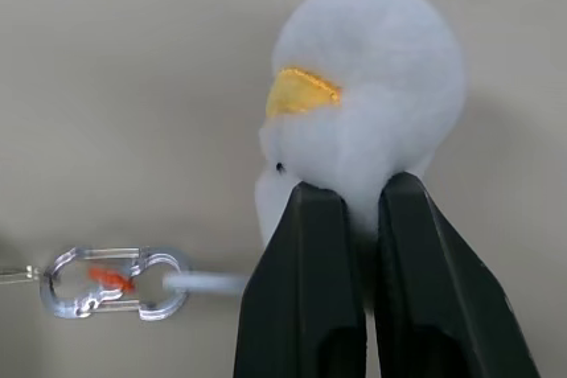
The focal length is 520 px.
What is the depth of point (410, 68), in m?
0.087
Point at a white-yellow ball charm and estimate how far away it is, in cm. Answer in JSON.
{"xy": [369, 86], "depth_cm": 8.6}
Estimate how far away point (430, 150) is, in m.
0.090
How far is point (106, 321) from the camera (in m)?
0.135
